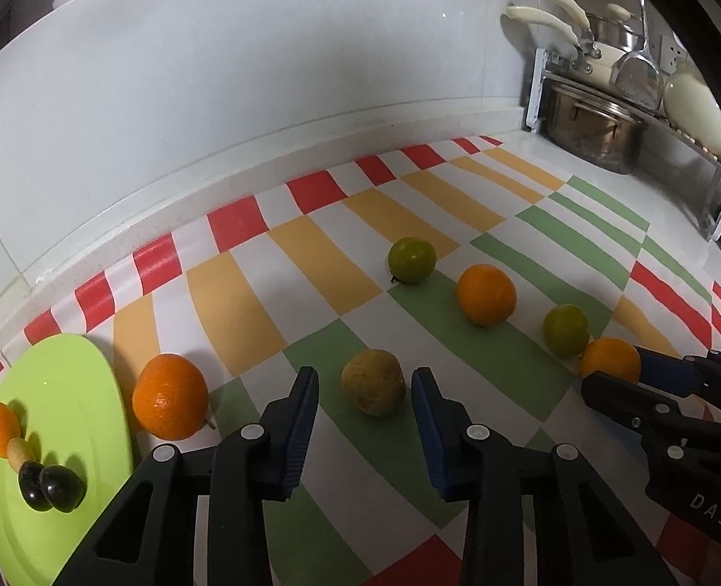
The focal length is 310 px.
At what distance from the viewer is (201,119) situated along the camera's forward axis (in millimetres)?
186

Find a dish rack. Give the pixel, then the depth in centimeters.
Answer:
(536, 91), 36.7 centimeters

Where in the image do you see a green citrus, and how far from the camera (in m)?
(411, 259), 0.169 m

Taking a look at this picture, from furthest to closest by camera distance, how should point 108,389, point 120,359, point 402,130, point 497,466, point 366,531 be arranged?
point 402,130, point 120,359, point 108,389, point 366,531, point 497,466

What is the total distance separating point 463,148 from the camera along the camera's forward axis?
32.8 cm

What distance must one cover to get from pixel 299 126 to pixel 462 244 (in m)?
0.177

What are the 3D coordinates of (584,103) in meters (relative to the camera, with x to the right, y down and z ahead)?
(0.339, -0.292, 0.302)

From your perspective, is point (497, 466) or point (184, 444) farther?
point (184, 444)

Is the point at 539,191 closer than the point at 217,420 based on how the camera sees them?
No

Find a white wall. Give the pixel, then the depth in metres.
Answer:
(219, 109), 0.191 metres

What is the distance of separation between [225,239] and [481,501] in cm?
23.3

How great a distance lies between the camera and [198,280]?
0.639 feet

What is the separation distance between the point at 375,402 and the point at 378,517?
0.048 metres

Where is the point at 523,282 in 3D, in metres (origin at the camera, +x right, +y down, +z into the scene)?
(0.106, -0.007, 0.179)

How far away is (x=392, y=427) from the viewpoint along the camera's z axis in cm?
12.3

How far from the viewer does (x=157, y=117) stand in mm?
161

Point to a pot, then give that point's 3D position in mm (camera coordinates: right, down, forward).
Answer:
[594, 129], at (360, -254, 316)

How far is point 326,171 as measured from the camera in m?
0.265

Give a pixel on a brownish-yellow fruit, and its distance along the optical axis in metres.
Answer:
(373, 383), 0.116 metres

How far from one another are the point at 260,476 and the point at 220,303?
0.137 metres

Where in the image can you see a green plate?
(60, 407)

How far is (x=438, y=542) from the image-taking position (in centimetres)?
8.6

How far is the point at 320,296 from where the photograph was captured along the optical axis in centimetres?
17.9
